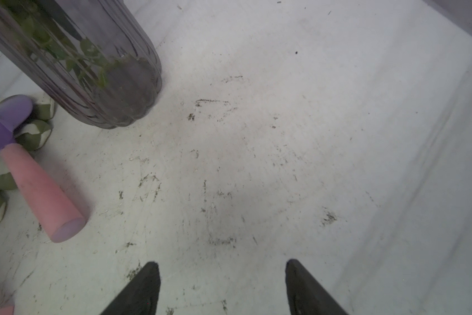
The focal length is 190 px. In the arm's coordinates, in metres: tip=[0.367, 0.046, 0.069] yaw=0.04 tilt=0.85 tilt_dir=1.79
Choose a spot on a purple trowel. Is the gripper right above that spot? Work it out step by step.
Purple trowel: at (60, 218)
Where the gripper would land: (232, 258)
Error right in the picture ≈ -0.135 m
Error up in the picture ≈ 0.029 m
Picture right, in the arm's axes = (cos(yaw), sin(yaw)) = (cos(0.04), sin(0.04)) = (0.999, 0.040)
Picture up, in the arm's axes = (-sin(yaw), cos(yaw)) = (-0.040, 0.999)
Move = error right * picture right + error up * picture up = -0.135 * (0.999, 0.040) + 0.029 * (-0.040, 0.999) = (-0.136, 0.024) m
New position = tip + move = (0.367, 0.046) + (-0.136, 0.024) = (0.231, 0.070) m
Distance to move = sqrt((-0.136)^2 + 0.024^2) = 0.138 m
Lined up (within 0.02 m)? 0.138 >= 0.02, so no
